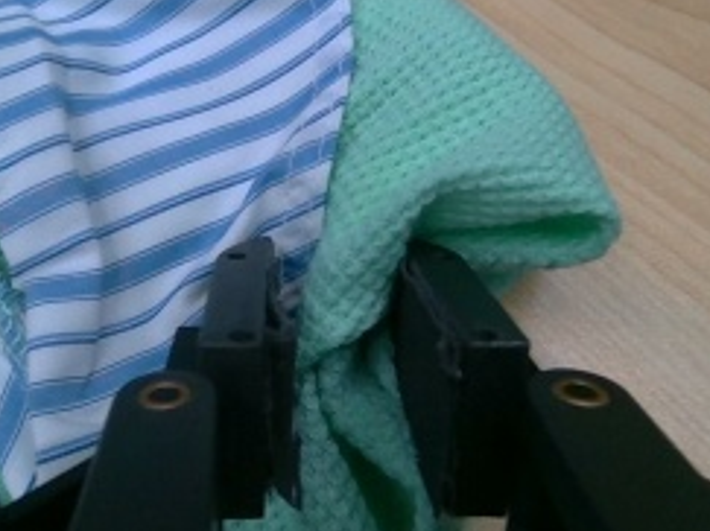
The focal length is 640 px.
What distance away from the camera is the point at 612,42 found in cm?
14.6

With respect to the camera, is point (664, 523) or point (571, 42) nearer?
point (664, 523)

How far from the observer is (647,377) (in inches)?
4.58

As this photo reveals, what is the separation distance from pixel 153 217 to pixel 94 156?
0.01m

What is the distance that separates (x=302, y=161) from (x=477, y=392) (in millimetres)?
46

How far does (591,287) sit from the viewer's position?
0.12 meters

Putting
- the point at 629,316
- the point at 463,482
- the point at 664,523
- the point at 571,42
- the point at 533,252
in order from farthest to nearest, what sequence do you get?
the point at 571,42
the point at 629,316
the point at 533,252
the point at 463,482
the point at 664,523

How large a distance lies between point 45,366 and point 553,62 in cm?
11.9

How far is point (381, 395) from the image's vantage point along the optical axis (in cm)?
9.2

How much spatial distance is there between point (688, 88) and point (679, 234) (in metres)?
0.04

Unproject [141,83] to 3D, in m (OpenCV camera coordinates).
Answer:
(-0.038, -0.033, 0.109)

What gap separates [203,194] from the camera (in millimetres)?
99

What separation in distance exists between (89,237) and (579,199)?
71 millimetres

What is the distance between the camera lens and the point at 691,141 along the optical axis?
13.6cm

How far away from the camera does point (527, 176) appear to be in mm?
90

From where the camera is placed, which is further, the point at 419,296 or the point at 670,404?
the point at 670,404

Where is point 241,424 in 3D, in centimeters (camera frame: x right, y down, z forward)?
(-1.3, 1.8, 7.0)

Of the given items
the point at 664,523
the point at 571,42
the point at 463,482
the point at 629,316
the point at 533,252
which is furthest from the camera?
the point at 571,42

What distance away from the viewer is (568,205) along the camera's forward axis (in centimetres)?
9.1

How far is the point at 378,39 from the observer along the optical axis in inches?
4.01

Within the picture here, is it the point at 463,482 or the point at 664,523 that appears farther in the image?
the point at 463,482

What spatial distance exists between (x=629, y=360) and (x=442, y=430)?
58mm

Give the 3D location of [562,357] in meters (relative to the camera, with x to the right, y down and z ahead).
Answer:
(0.036, 0.016, 0.117)
